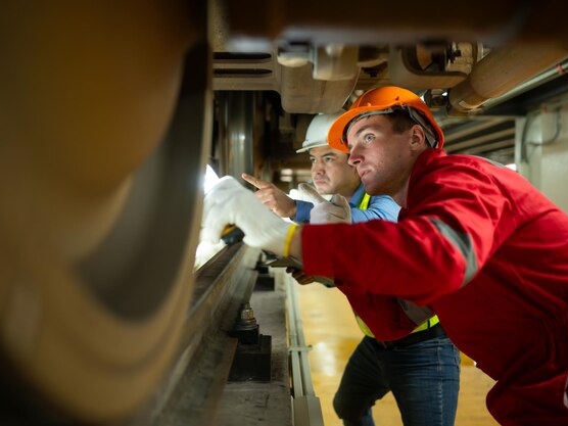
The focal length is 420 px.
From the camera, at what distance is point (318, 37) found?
2.24 feet

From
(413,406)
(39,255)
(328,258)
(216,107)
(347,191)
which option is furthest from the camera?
(216,107)

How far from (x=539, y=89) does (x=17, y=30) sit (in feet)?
12.3

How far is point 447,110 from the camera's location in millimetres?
1315

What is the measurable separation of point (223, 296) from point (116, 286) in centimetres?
84

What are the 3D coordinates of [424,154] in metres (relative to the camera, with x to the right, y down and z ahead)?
(0.38, -0.16, 1.17)

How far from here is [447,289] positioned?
2.58 feet

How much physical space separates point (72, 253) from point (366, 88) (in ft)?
5.17

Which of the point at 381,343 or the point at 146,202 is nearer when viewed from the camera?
the point at 146,202

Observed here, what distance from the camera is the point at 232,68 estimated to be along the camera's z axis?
55.9 inches

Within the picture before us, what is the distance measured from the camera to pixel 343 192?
230 centimetres

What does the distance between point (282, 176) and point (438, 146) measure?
207 inches

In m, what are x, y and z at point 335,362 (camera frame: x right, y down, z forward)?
(0.39, 1.12, 3.21)

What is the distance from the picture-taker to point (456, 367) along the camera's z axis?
179cm

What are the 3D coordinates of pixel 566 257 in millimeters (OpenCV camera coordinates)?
(730, 116, 1121)

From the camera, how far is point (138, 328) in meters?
0.55

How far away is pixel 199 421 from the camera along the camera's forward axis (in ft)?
2.58

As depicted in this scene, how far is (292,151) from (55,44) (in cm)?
348

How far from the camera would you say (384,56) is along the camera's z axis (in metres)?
0.85

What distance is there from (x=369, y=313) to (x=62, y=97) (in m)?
1.35

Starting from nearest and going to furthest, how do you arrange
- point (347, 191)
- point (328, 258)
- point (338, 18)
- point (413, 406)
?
point (338, 18) < point (328, 258) < point (413, 406) < point (347, 191)

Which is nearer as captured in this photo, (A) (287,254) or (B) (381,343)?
(A) (287,254)

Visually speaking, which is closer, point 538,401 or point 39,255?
point 39,255
